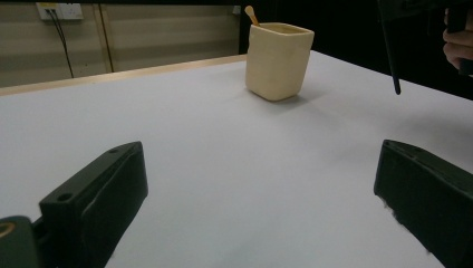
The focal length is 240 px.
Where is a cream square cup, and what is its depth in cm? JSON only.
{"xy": [281, 41], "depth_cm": 34.9}
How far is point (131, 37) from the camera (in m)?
1.394
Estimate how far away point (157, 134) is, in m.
0.303
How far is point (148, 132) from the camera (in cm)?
30.6
